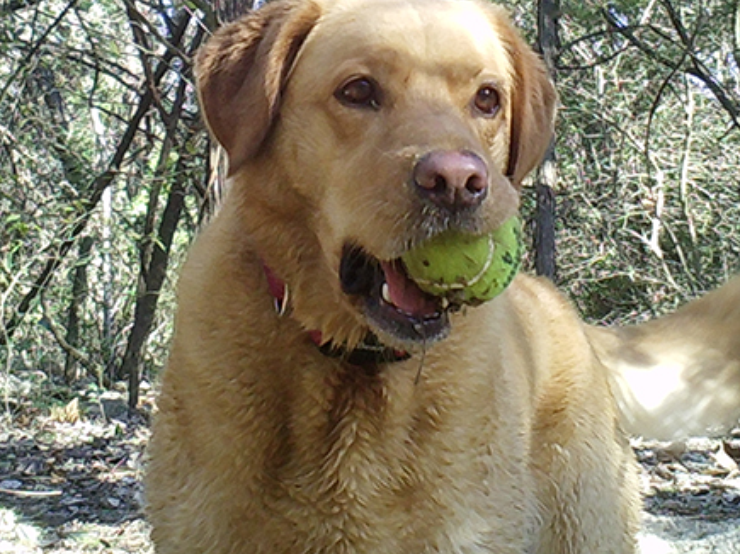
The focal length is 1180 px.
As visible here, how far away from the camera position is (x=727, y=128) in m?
10.9

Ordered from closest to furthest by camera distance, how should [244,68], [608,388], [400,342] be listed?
[400,342], [244,68], [608,388]

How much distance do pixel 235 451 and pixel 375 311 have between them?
45 centimetres

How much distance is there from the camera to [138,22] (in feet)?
27.7

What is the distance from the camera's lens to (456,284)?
7.66 feet

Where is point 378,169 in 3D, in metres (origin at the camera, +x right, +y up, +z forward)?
(0.02, 0.21, 2.34)

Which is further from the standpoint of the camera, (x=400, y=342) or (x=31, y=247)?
(x=31, y=247)

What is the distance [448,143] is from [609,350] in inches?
74.4

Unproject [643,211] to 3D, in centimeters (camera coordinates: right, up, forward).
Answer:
(241, 58, 1030)

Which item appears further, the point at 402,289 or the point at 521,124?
the point at 521,124

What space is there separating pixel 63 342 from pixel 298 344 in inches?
324

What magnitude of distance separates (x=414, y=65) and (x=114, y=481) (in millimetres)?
5003

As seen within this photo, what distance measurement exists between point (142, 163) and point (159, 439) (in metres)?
7.86

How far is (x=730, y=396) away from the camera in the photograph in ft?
13.3

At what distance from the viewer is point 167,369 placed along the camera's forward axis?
2849mm

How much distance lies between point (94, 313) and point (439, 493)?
9.29 meters

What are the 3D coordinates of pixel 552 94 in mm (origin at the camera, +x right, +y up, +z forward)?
(480, 482, 3088)

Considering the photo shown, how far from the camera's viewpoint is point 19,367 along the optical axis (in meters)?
10.2

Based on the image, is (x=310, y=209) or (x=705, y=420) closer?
(x=310, y=209)

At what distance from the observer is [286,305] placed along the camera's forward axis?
259cm

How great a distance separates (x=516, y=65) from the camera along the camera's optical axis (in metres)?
2.97

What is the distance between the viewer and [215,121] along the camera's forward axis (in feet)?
9.04

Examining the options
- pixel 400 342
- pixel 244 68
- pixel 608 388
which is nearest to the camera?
pixel 400 342
